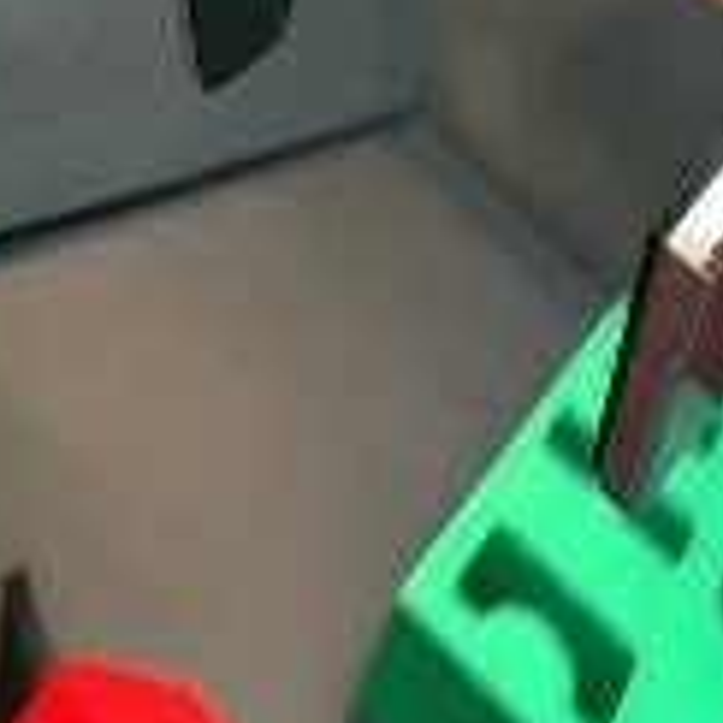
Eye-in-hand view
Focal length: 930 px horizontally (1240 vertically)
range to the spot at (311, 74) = 555 mm
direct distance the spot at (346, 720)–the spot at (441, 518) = 100 mm
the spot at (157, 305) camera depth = 424 mm
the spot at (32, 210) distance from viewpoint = 416 mm
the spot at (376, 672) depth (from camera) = 320 mm
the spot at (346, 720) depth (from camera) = 329 mm
